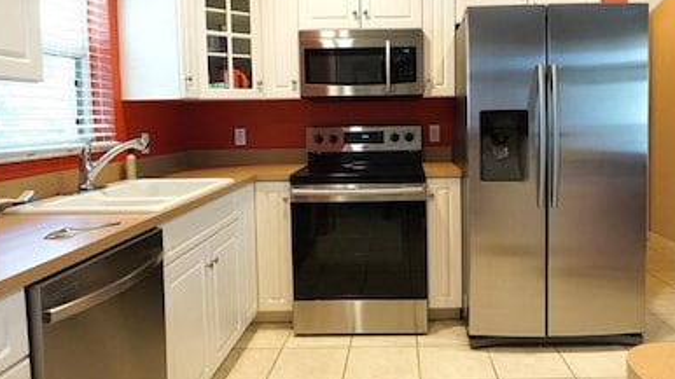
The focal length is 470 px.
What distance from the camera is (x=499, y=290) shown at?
95.2 inches

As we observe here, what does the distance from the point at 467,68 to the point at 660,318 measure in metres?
1.89

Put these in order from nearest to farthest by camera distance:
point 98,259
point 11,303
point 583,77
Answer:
point 11,303 < point 98,259 < point 583,77

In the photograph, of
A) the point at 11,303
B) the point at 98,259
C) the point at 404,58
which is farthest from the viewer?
the point at 404,58

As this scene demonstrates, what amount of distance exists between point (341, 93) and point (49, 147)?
1440mm

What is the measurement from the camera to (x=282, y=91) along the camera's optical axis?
298cm

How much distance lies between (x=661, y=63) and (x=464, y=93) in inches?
93.2

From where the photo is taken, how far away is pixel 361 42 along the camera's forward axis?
2712 mm

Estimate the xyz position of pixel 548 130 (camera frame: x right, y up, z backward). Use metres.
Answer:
(1.05, 0.29, -2.20)

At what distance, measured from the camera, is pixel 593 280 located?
2329 millimetres

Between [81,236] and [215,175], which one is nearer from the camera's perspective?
[81,236]

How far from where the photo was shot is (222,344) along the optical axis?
7.73 ft

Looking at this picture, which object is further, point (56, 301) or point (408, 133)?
point (408, 133)

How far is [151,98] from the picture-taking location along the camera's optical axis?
2.66m

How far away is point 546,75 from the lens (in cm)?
217

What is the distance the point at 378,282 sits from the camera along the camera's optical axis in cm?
267

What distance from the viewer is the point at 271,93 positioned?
2.99m

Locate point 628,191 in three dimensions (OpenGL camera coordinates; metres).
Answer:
(1.48, -0.01, -2.22)

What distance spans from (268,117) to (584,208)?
2107 millimetres

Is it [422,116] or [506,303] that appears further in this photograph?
[422,116]

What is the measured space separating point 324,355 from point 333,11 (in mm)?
1964

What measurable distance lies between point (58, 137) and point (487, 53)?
2.02 meters

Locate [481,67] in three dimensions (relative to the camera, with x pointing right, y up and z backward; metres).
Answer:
(0.73, 0.61, -2.24)
